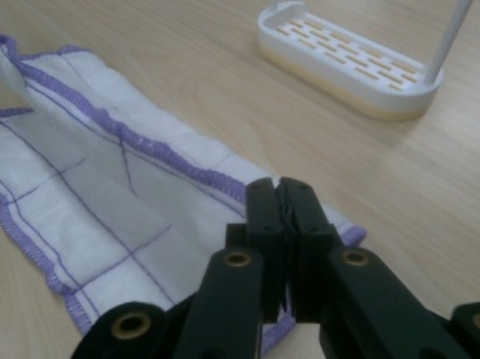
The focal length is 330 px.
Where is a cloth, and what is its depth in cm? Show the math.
Location: (116, 187)
Opposite edges: (29, 257), (141, 94)
Size in the image = sqrt((141 - 29)^2 + (257 - 94)^2) = 198 px
True size: about 13.5 cm
Depth = focal length * true size / size in the image = 330 * 13.5 / 198 = 22.5 cm
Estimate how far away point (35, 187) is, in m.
0.225
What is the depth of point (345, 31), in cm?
29.7
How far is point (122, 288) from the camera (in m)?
0.181
